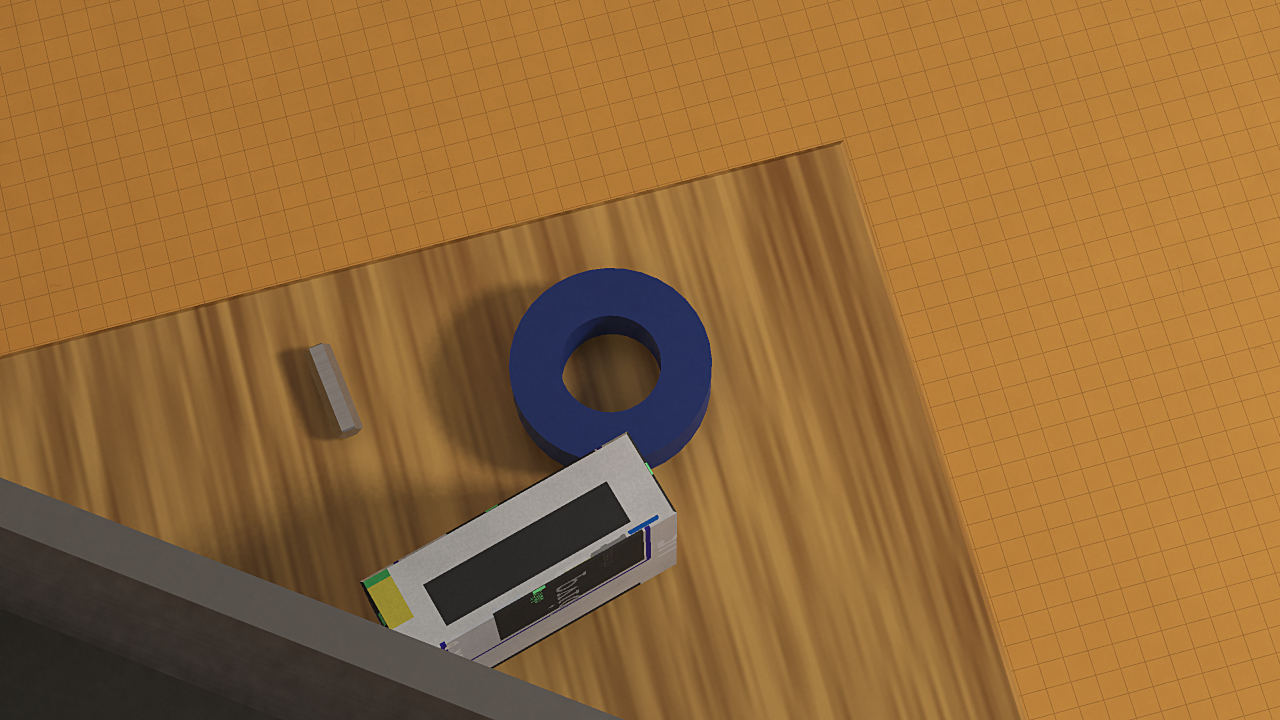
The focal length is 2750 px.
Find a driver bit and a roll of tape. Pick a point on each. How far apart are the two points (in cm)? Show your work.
Driver bit: at (333, 390), depth ≈ 87.6 cm
Roll of tape: at (591, 317), depth ≈ 87.1 cm
Gap across the image ≈ 8.6 cm
Depth gap = 87.6 − 87.1 = 0.5 cm
Straight-line distance = √(gap across the image² + depth gap²) = √(8.6² + 0.5²) = 8.6 cm
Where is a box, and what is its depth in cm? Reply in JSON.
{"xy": [533, 559], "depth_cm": 79.9}
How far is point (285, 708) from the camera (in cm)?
82.0
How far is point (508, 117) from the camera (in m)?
1.594
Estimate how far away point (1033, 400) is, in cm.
153.9
